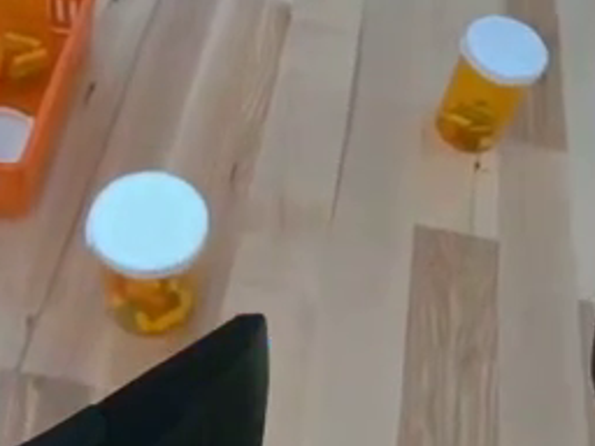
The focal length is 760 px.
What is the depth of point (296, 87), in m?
0.432
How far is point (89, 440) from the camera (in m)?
0.068
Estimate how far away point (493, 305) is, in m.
0.379
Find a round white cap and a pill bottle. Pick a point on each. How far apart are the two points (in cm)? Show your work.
Round white cap: at (507, 54), depth ≈ 38.7 cm
Pill bottle: at (149, 217), depth ≈ 28.9 cm
Offset in the image plane ≈ 17.6 cm
Depth offset = 38.7 − 28.9 = 9.8 cm
Total distance = √(offset in the image plane² + depth offset²) = √(17.6² + 9.8²) = 20.1 cm
